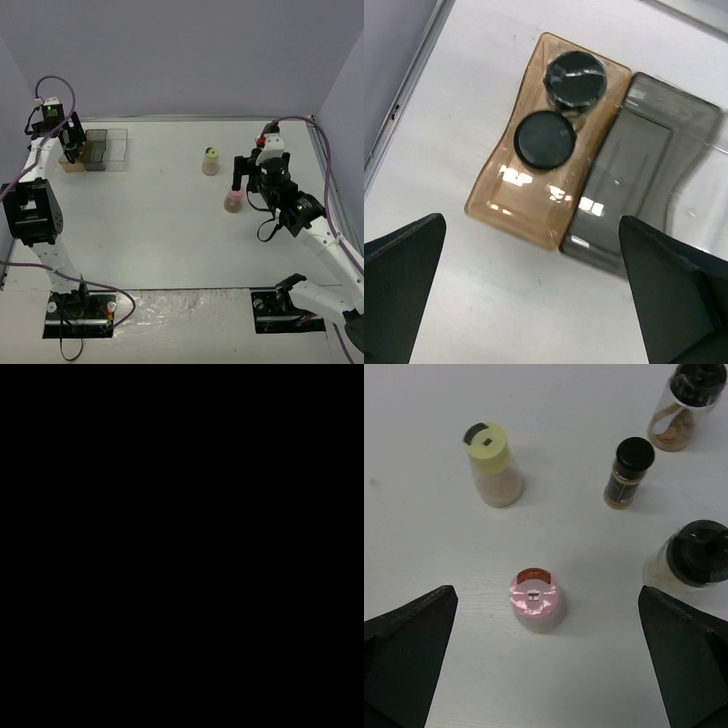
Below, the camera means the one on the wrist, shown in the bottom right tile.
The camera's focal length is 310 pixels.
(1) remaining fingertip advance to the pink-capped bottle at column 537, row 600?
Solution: 61 mm
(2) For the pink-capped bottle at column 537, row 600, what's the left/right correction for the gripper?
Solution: 7 mm left
